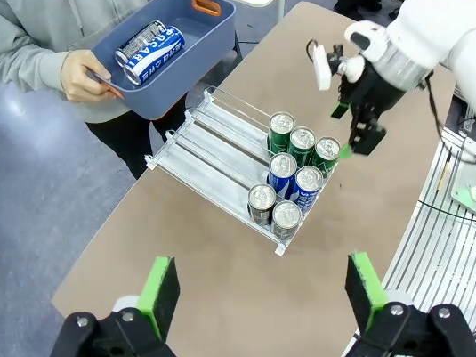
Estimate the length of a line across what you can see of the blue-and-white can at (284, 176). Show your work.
Actual size ≈ 4.8 cm
Edges: (269, 176), (294, 176)
Apparent size = 294 - 269 = 25 px
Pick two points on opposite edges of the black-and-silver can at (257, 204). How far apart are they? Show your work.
Actual size ≈ 4.7 cm
Edges: (248, 204), (274, 204)
Apparent size = 274 - 248 = 26 px
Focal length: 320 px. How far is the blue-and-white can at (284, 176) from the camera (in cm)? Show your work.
Distance from the camera = focal length × actual size / apparent size = 320 × 4.8 / 25 = 61.4 cm
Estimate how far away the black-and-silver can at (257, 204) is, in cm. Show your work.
Distance from the camera = focal length × actual size / apparent size = 320 × 4.7 / 26 = 57.8 cm
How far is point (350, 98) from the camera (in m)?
0.460
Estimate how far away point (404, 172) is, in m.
0.744
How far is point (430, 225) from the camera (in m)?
0.824
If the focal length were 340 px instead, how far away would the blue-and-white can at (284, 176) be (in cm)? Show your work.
Distance from the camera = focal length × actual size / apparent size = 340 × 4.8 / 25 = 65.3 cm
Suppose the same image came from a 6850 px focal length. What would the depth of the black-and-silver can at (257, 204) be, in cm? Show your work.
Distance from the camera = focal length × actual size / apparent size = 6850 × 4.7 / 26 = 1238.3 cm
